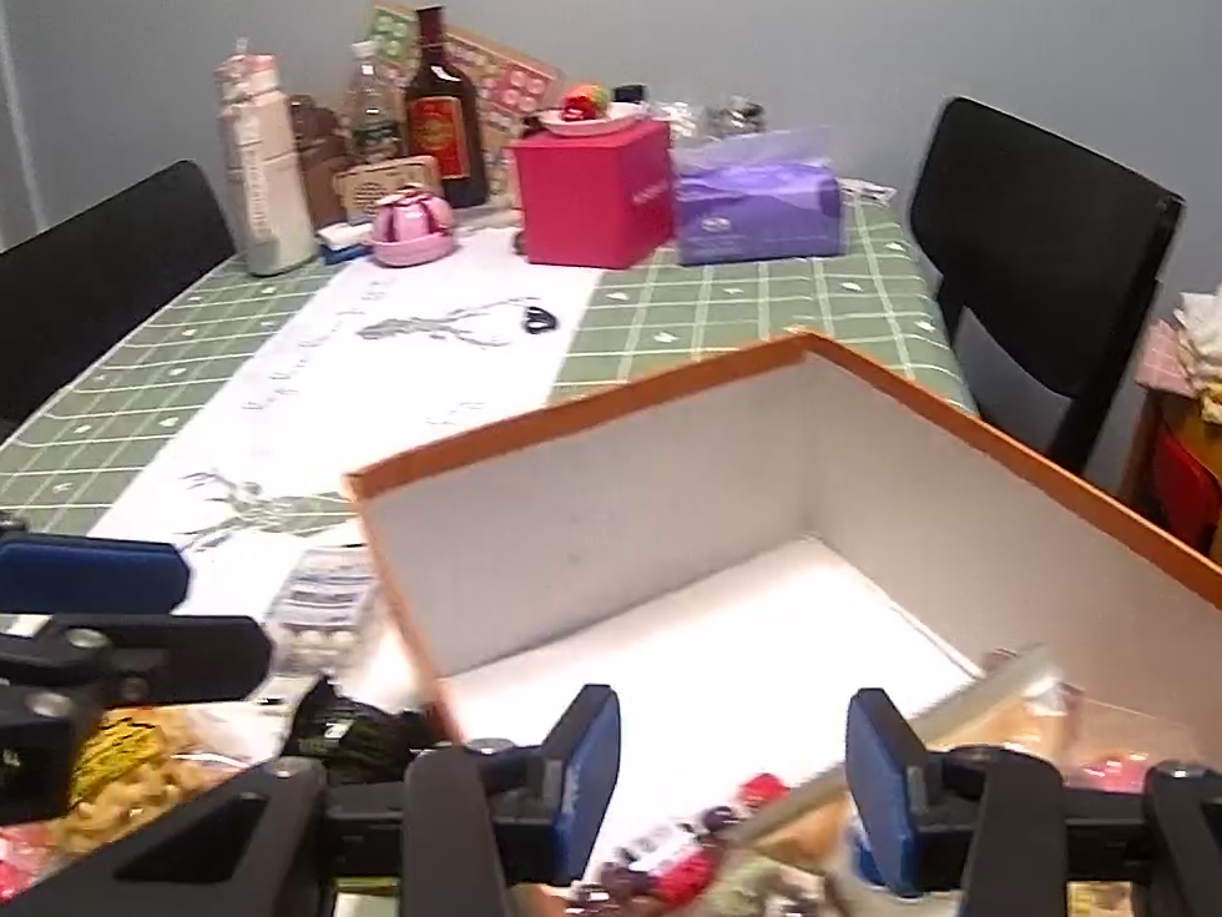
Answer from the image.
For the bottle at column 373, row 97 and the purple tissue pack, which is farther from the camera?
bottle
the purple tissue pack broader than 30 centimetres
(yes/no)
No.
